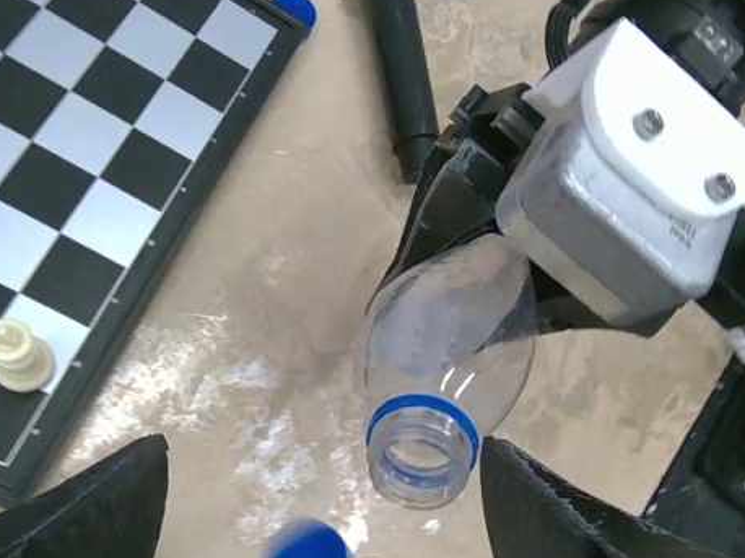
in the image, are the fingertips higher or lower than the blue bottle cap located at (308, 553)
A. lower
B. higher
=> B
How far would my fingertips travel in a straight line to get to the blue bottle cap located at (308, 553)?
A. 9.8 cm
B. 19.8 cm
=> A
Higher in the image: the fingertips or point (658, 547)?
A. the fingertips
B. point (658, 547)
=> A
